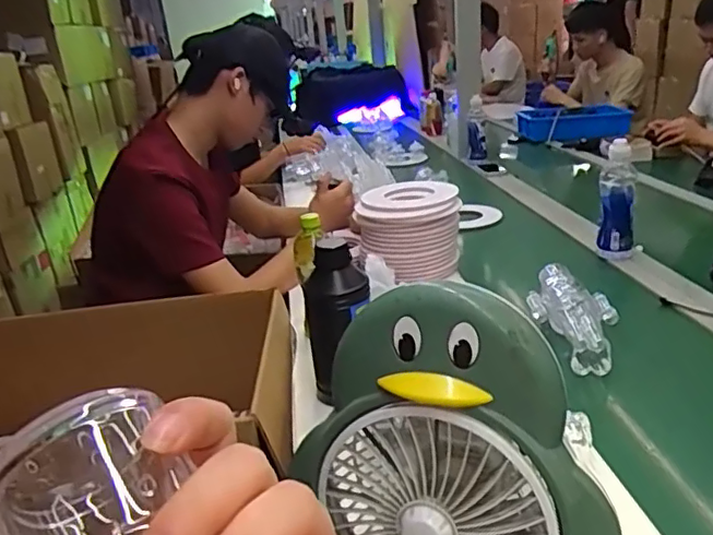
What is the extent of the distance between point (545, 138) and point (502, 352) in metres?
2.197

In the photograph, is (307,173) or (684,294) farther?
(307,173)

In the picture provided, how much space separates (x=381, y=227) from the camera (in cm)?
120.2

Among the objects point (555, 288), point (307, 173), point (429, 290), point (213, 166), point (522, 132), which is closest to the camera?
point (429, 290)

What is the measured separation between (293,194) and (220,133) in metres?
0.861

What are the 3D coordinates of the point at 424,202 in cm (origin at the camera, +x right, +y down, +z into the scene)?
(13.2, -12.7, 122.4)

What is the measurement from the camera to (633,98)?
2648 millimetres

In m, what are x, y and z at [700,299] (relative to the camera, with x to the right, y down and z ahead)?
(0.586, 0.055, 1.048)

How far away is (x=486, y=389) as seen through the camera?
1.409ft

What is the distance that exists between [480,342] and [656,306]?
739 millimetres

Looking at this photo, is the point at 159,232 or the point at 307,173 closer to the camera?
the point at 159,232

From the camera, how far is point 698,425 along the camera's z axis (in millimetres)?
814

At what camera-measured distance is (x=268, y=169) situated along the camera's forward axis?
203.6 centimetres

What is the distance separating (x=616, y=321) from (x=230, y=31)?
94.0cm

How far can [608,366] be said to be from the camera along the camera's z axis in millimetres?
877

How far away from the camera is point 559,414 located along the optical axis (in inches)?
16.79

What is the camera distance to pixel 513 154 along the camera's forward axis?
2579 mm

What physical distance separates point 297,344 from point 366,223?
0.281 meters

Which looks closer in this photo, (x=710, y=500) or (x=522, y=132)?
(x=710, y=500)

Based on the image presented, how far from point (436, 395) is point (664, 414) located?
0.546 metres

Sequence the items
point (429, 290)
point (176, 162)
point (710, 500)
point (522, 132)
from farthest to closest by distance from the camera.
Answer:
point (522, 132) > point (176, 162) > point (710, 500) > point (429, 290)

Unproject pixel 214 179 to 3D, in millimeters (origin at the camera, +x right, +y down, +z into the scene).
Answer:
(-300, -186, 1347)

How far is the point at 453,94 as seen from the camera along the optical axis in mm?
2413
